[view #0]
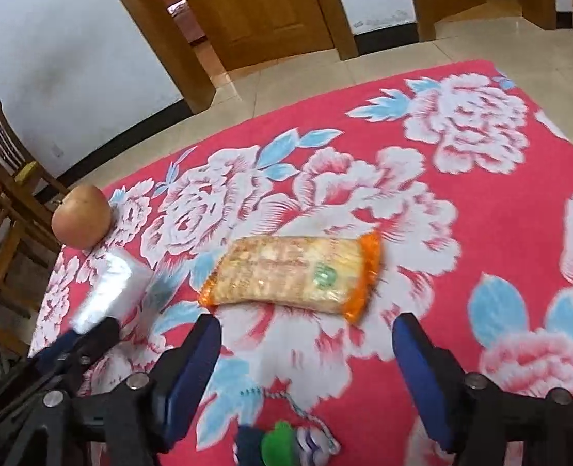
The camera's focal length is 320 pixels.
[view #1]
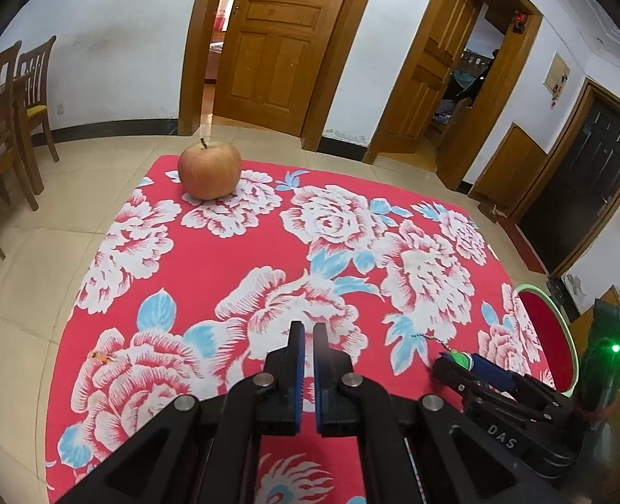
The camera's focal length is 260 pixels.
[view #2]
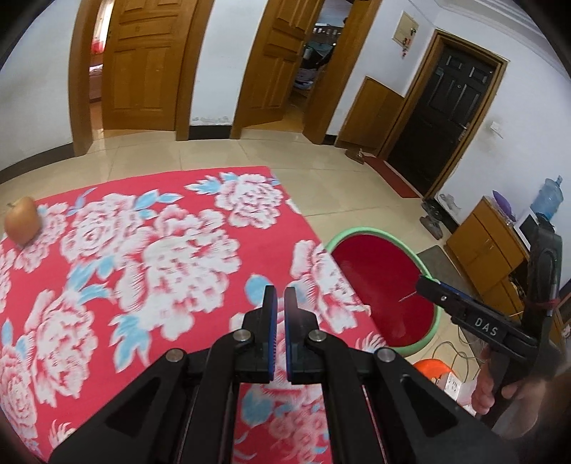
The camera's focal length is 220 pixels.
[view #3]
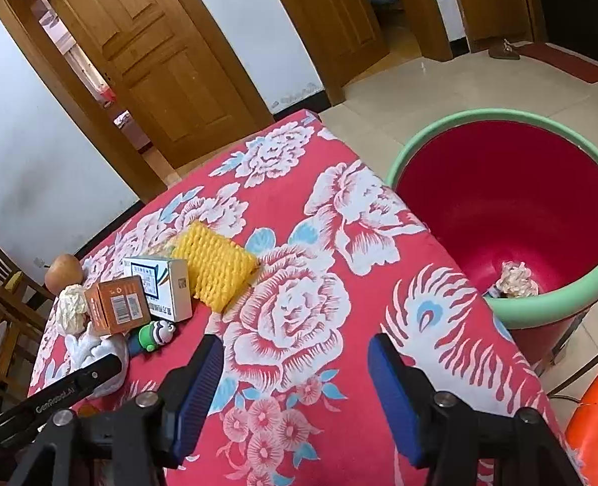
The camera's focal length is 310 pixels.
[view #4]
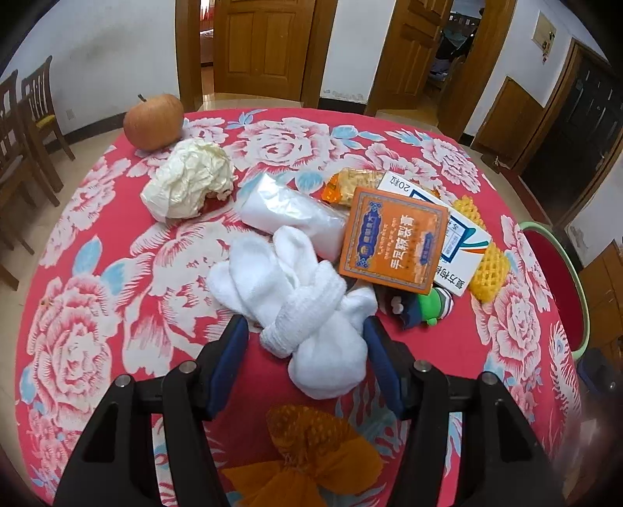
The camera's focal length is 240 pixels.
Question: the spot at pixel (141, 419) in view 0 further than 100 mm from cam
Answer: No

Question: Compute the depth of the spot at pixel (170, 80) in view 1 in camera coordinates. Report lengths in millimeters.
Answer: 1170

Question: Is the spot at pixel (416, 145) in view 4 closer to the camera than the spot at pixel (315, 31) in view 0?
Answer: Yes

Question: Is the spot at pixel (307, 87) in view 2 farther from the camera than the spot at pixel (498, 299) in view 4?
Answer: Yes

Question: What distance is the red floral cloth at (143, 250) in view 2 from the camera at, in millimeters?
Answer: 220

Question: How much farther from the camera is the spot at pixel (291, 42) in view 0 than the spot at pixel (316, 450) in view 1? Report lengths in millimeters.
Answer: 1505

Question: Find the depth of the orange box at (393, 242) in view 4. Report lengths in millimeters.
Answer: 105

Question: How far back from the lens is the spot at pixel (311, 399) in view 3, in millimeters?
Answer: 153

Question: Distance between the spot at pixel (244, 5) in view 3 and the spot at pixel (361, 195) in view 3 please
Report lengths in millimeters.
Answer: 1610

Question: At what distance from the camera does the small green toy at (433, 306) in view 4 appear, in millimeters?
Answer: 126

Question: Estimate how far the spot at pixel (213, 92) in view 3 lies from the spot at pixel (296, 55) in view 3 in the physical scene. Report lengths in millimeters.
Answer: 580

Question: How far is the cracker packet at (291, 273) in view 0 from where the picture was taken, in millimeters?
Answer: 163

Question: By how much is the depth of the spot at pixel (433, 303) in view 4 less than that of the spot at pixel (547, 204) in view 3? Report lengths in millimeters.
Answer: 161

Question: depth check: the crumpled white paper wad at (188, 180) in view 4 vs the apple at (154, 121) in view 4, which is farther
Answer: apple

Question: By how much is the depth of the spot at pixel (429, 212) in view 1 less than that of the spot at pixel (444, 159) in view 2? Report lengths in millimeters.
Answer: 1442

